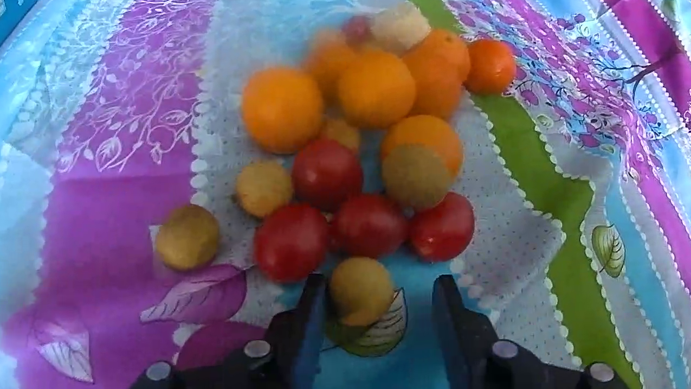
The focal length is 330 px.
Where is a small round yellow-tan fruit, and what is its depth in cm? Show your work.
Position in the image: (361, 297)
Edges: (352, 257), (372, 323)
Size in pixels = √((372 − 352)² + (323 − 257)²) = 69 px
True size ≈ 2.5 cm
Depth = focal length × true size ÷ size in pixels = 330 × 2.5 ÷ 69 = 12.0 cm
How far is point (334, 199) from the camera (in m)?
0.127
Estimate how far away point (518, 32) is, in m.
0.320
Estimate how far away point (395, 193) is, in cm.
11.9
